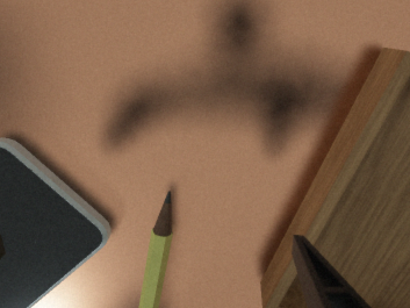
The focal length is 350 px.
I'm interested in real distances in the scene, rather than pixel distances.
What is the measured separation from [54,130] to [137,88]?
1.72 inches

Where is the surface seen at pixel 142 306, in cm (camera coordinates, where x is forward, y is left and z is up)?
(18.0, 3.3, -8.0)

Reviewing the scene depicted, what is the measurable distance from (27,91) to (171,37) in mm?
68

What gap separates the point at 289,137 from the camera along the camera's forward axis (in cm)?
15.2

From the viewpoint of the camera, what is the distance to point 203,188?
0.16m

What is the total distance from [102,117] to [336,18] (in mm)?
104

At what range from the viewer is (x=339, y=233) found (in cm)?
16.2

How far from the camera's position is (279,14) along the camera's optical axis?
136mm

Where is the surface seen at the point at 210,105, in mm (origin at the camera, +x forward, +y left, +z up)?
(150, -3, 21)

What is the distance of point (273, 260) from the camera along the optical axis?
0.17 metres

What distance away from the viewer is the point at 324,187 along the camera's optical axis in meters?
0.14

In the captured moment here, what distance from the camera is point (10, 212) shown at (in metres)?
0.17

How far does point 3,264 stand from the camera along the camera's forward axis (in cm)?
18.0
